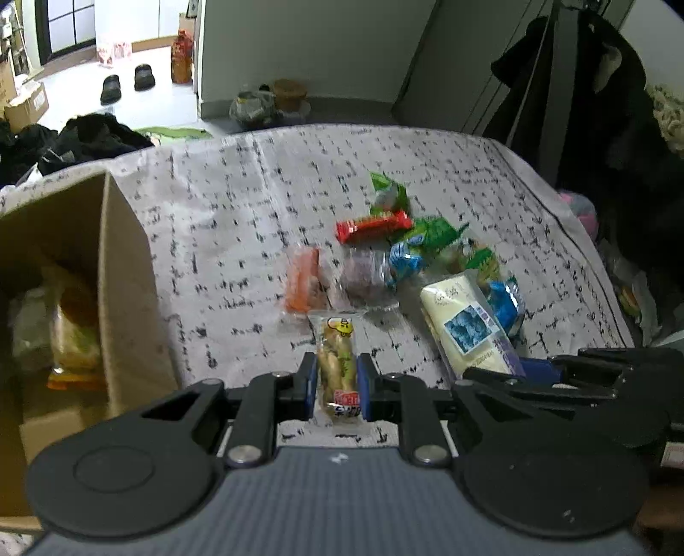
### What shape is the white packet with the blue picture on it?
It is roughly rectangular.

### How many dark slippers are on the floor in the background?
Two slippers

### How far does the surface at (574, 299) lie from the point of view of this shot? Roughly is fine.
I'd estimate 322 mm.

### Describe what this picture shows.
A dark gripper reaches toward small wrapped snacks on a patterned tablecloth, with a cardboard box on the left and another gripper device on the right.

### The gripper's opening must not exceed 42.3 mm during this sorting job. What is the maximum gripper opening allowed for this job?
The maximum gripper opening allowed is 42.3 mm.

